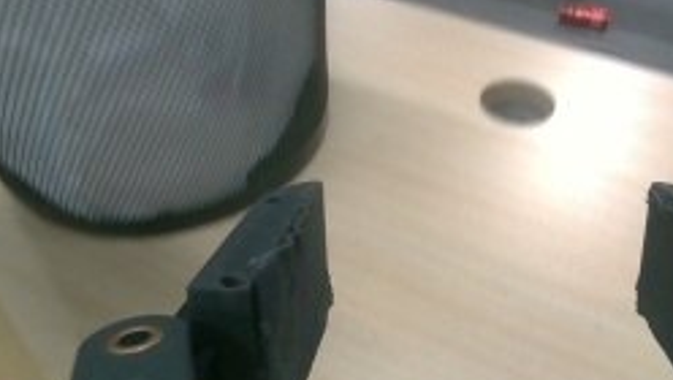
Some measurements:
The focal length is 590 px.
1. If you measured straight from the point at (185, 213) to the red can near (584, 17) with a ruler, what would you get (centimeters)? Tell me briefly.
approx 159.5 cm
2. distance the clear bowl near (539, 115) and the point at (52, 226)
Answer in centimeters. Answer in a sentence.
I'd need a view that shows the clear bowl, and this one doesn't.
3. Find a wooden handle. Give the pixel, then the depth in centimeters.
I can't see the wooden handle here.
